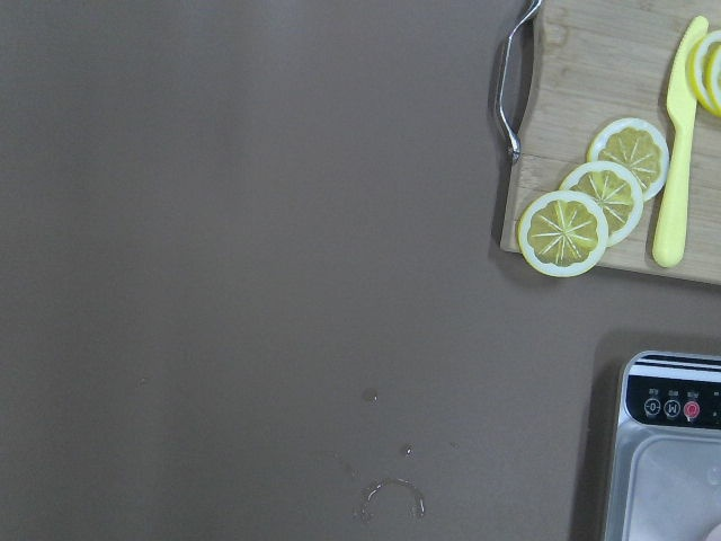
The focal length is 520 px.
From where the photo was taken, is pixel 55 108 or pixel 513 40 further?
pixel 513 40

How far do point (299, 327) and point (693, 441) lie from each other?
0.271 m

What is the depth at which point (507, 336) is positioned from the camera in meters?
0.368

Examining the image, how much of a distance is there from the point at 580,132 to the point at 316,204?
0.605ft

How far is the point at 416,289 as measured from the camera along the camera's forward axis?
0.362 metres

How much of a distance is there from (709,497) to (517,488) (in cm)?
12.3

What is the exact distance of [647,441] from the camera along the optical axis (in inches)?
13.43

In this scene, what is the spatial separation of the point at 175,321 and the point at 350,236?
130 millimetres

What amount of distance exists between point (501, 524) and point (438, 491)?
0.052m

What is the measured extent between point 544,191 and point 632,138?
0.070 meters

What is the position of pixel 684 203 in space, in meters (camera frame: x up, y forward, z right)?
(0.048, 0.354, 0.219)

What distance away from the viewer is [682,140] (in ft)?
1.156

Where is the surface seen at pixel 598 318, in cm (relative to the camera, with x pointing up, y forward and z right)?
(-3.2, 37.4, 17.0)

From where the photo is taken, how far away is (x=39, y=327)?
339 mm

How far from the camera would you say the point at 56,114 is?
1.106 ft

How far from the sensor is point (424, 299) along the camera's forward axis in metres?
0.362

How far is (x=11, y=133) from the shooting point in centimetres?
33.5

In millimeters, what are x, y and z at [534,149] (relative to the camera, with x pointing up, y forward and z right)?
(83, 350, 116)

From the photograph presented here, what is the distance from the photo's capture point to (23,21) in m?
0.334

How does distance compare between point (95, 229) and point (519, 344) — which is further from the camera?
point (519, 344)
